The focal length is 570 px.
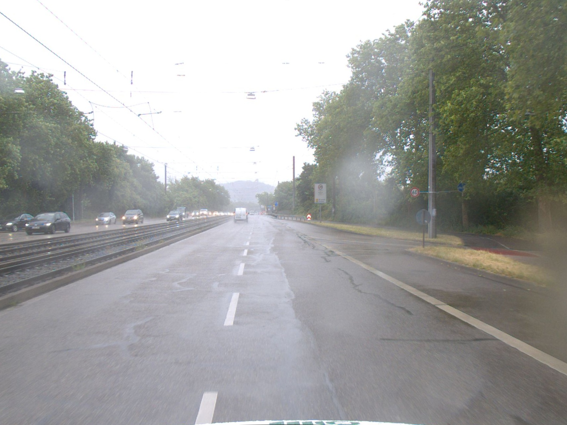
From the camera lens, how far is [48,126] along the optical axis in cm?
5914

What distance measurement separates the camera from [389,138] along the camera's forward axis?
52.5 meters

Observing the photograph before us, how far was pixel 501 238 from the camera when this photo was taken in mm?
34378

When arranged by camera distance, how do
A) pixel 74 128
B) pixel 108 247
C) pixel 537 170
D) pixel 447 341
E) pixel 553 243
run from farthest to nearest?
pixel 74 128 > pixel 537 170 > pixel 553 243 > pixel 108 247 > pixel 447 341

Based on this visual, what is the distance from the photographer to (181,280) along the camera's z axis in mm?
11976

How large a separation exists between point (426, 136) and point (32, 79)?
4959 centimetres

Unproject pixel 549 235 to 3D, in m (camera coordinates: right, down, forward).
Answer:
(14.66, 1.22, 31.47)

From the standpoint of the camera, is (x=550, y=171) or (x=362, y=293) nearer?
(x=362, y=293)

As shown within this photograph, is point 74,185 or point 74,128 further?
point 74,185

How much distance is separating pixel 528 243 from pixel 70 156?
182 feet

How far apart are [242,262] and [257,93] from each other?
64.0ft

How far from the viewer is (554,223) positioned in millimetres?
38346

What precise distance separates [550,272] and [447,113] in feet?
64.6

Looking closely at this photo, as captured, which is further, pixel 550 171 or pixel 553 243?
pixel 550 171

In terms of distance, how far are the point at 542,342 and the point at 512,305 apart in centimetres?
254

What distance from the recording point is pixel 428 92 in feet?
125

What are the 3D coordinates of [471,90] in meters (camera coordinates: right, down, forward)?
(10.09, -6.23, 30.62)

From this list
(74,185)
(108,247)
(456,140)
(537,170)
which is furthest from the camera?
(74,185)

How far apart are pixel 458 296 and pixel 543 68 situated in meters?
10.4

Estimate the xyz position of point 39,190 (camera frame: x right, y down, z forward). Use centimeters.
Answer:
(-2930, -252, 6880)

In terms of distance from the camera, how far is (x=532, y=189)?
1258 inches

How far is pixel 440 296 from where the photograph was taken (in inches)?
407

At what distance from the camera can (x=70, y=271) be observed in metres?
14.3
